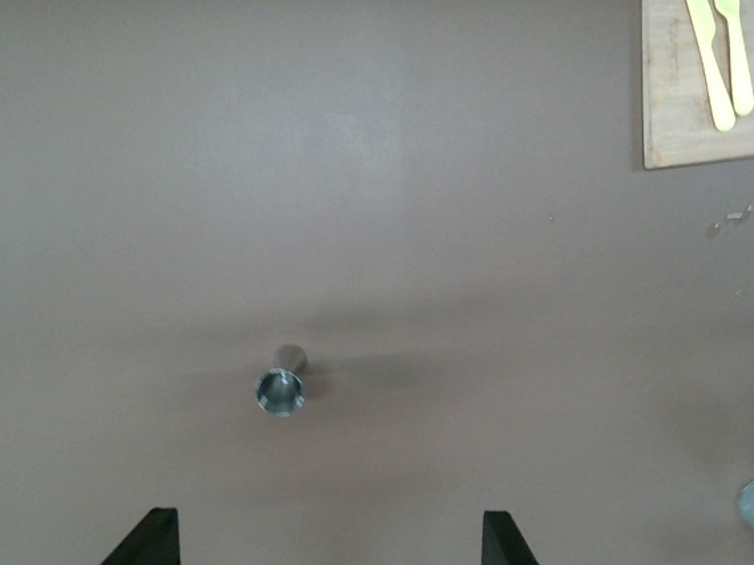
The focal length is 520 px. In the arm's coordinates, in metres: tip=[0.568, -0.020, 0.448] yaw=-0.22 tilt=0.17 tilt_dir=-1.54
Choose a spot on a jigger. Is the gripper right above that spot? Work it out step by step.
Jigger: at (282, 387)
Where the gripper would land: (340, 281)
Offset right in the image ≈ -0.063 m
Offset up in the image ≈ -0.090 m
Image right, in the arm's axes = (cos(yaw), sin(yaw)) = (cos(-0.22), sin(-0.22)) = (0.976, -0.218)
Image up, in the arm's axes = (-sin(yaw), cos(yaw)) = (0.218, 0.976)
Move = offset right × image right + offset up × image up = -0.063 × (0.976, -0.218) + (-0.090) × (0.218, 0.976) = (-0.081, -0.074) m
Goal = tip + move = (0.568, -0.020) + (-0.081, -0.074) = (0.487, -0.094) m
Length of the move = √((-0.081)² + (-0.074)²) = 0.110 m
Lined up (within 0.02 m)? 0.110 ≥ 0.02, so no
